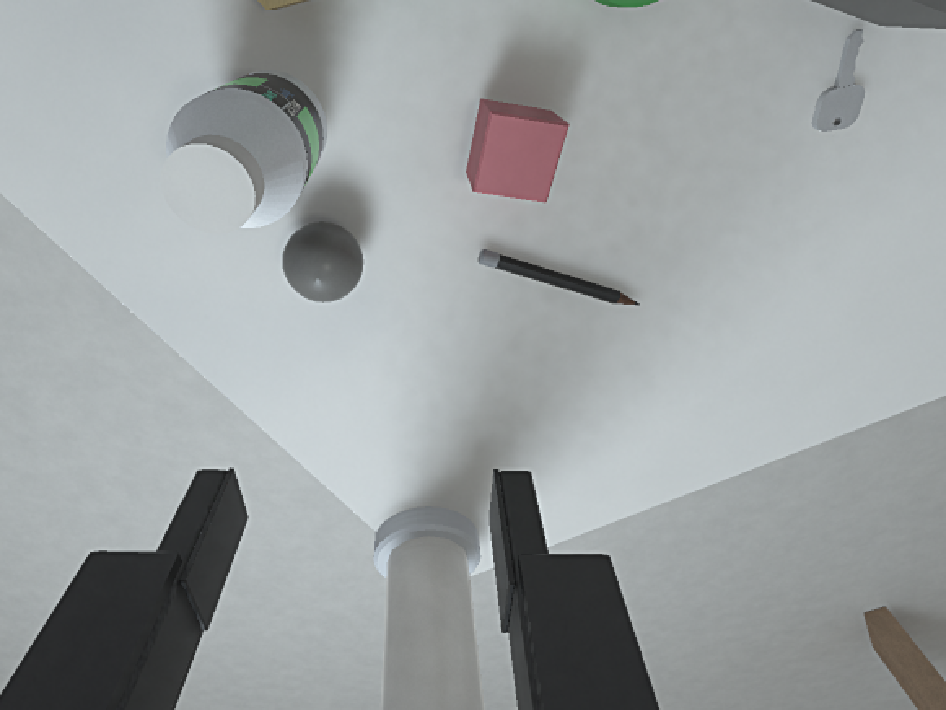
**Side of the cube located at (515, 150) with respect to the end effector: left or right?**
right

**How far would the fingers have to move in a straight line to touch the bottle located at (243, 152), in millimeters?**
117

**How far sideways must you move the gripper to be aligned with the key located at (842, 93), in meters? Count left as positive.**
-0.220

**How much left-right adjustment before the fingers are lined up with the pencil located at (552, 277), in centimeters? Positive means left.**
-8.8

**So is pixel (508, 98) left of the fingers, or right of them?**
right

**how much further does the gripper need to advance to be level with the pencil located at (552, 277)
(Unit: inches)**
7.1

